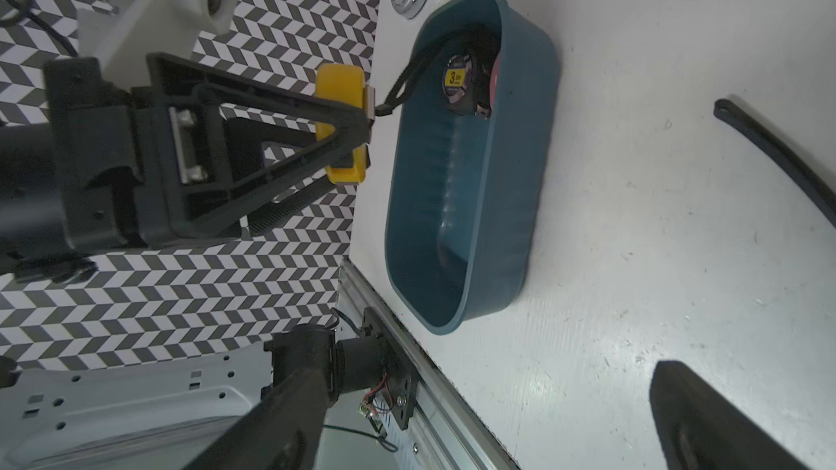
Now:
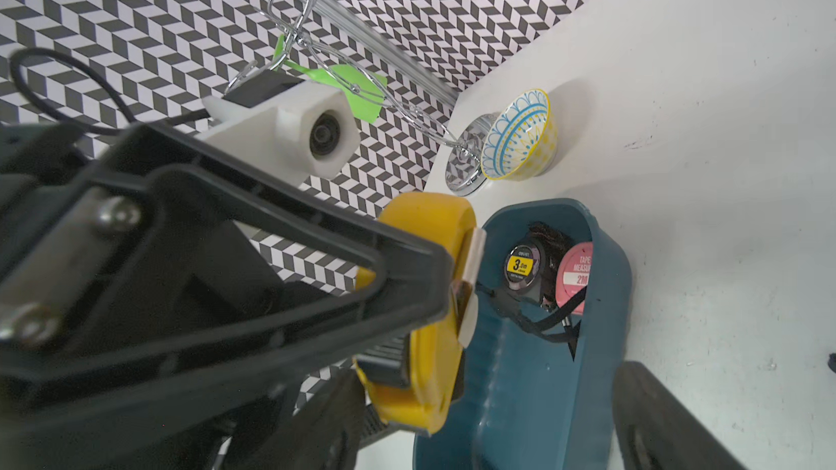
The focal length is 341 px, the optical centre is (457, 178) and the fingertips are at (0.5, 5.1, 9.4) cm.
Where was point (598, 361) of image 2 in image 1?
[515, 153]
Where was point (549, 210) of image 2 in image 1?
[469, 5]
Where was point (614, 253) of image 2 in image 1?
[532, 38]
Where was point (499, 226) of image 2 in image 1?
[431, 38]
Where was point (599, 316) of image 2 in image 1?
[512, 110]
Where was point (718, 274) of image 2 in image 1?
[635, 43]
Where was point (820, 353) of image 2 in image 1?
[709, 103]
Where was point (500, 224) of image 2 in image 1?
[432, 36]
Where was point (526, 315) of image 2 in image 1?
[470, 127]
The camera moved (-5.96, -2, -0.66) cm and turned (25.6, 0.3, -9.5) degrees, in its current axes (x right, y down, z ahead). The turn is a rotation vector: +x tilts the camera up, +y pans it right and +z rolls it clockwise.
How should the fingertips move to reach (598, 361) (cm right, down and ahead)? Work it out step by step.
In image 1: (515, 153)
Lens distortion: small
Corrected for the turn = (515, 153) rotated by (-25.6, -0.3, 9.5) degrees = (508, 322)
Parallax in x = 508 - 598 = -90 px
Pixels from centre = 508 - 457 = 51 px
Depth = (focal length · move right - pixels from centre · move ahead) / parallax = (341 · (-5.96) - 51 · (-0.66)) / (-90) = (-2032.36 - (-33.66)) / (-90) = -1998.7 / (-90) = 22.2 cm
Right of the camera ≈ 9.1 cm
Down from the camera ≈ 11.1 cm
Offset = (right, down, depth) - fingertips = (9.1, 11.1, 22.2) - (0.5, 5.1, 9.4) = (8.6, 6.0, 12.8) cm
Between the fingers? no
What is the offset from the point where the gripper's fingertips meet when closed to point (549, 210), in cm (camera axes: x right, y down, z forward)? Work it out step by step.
In image 1: (469, 5)
Lens distortion: small
Corrected for the turn = (469, 5) rotated by (-25.6, -0.3, 9.5) degrees = (479, 173)
Parallax in x = 479 - 549 = -70 px
Pixels from centre = 479 - 457 = 22 px
Depth = (focal length · move right - pixels from centre · move ahead) / parallax = (341 · (-5.96) - 22 · (-0.66)) / (-70) = (-2032.36 - (-14.52)) / (-70) = -2017.84 / (-70) = 28.8 cm
Right of the camera ≈ 7.7 cm
Down from the camera ≈ 2.5 cm
Offset = (right, down, depth) - fingertips = (7.7, 2.5, 28.8) - (0.5, 5.1, 9.4) = (7.2, -2.6, 19.4) cm
Between the fingers? no
